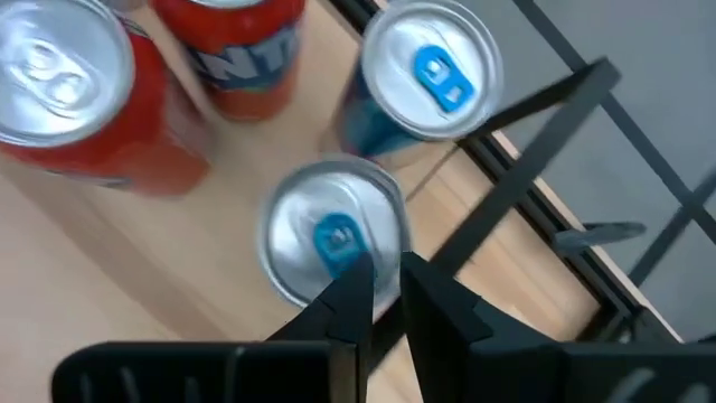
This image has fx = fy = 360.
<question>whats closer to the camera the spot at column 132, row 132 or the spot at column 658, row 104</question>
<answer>The spot at column 132, row 132.</answer>
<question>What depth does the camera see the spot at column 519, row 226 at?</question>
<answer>32.7 cm.</answer>
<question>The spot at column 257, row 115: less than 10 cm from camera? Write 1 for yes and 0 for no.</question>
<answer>0</answer>
